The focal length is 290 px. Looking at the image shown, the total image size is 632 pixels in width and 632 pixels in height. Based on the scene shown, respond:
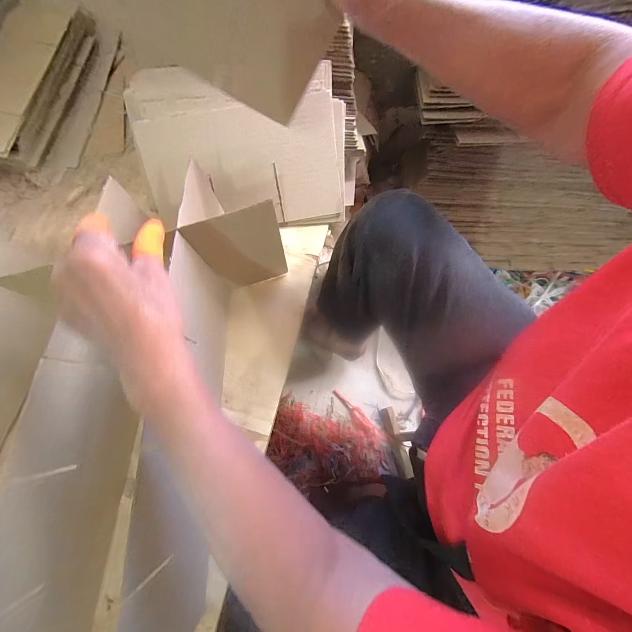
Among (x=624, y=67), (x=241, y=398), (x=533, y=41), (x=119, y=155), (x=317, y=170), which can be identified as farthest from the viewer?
(x=119, y=155)

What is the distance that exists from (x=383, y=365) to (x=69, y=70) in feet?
3.36

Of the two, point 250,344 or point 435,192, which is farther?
point 435,192

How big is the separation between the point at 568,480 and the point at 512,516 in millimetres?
48

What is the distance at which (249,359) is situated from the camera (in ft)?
1.62

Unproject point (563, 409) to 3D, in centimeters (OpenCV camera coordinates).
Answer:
(15.5, 5.9, 18.1)

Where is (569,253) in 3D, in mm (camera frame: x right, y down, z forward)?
(756, -186, 859)

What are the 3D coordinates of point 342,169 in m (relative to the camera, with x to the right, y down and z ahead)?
(0.049, -0.272, 0.533)

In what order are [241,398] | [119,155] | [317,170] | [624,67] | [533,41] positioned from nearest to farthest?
[624,67] < [533,41] < [241,398] < [317,170] < [119,155]

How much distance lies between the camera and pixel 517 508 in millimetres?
167

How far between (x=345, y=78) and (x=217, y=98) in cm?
24.3

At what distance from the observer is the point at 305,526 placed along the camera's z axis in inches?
9.06

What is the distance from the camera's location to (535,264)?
89.8 centimetres

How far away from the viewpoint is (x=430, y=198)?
0.81 meters

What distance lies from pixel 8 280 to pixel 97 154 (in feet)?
1.45

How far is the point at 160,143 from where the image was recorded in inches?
19.62

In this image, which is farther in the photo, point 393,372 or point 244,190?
point 393,372

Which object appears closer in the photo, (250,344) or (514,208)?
(250,344)

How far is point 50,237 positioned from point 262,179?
436 millimetres

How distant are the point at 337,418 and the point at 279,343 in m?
0.41

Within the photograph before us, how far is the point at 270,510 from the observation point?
0.753ft

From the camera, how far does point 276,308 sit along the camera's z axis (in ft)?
1.69

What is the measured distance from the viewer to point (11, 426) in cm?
46.5
